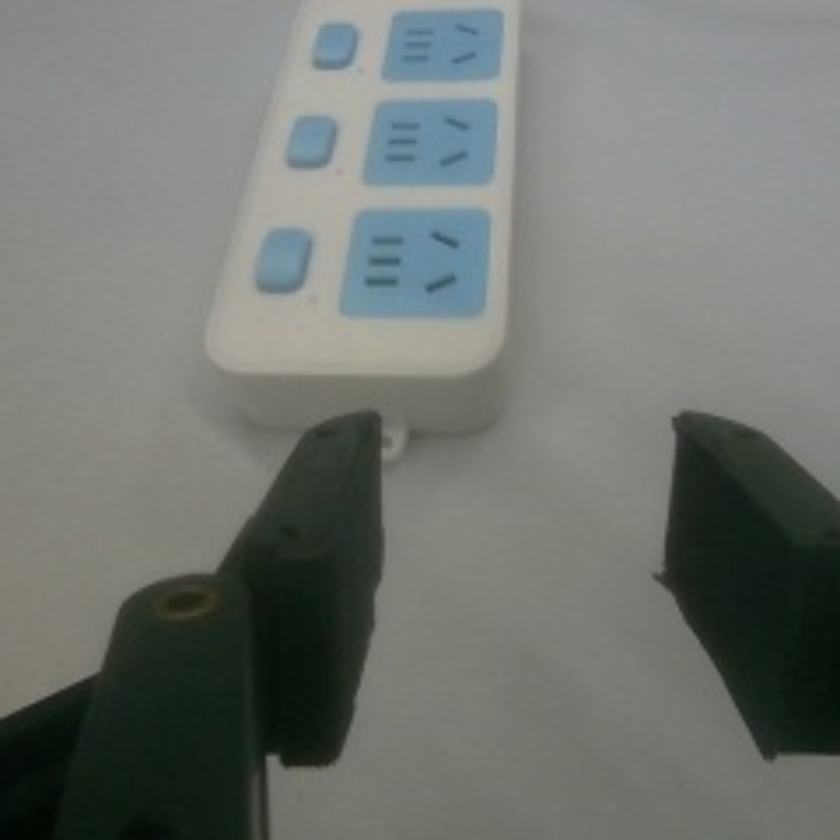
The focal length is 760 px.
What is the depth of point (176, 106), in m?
0.265
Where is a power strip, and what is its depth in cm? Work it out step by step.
Pixel: (362, 295)
Edge pixels: (240, 215), (510, 226)
Span in pixels = sqrt((510 - 240)^2 + (226 - 215)^2) = 270 px
Physical span: about 7.0 cm
Depth = focal length * physical span / span in pixels = 760 * 7.0 / 270 = 19.7 cm
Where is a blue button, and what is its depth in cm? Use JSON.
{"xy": [288, 239], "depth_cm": 19.0}
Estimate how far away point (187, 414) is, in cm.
20.3
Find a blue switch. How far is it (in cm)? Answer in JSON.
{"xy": [316, 131], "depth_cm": 20.8}
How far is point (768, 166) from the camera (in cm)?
23.4
